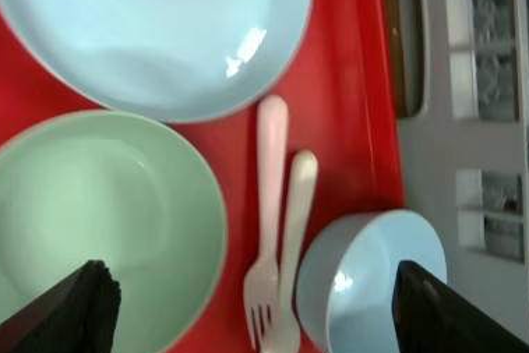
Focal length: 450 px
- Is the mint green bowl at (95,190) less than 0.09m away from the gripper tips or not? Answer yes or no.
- No
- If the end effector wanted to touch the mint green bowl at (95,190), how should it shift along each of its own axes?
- Left: 0.083m, down: 0.063m, forward: 0.126m
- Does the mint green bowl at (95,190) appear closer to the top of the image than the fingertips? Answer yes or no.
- Yes
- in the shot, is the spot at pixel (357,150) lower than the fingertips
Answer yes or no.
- No
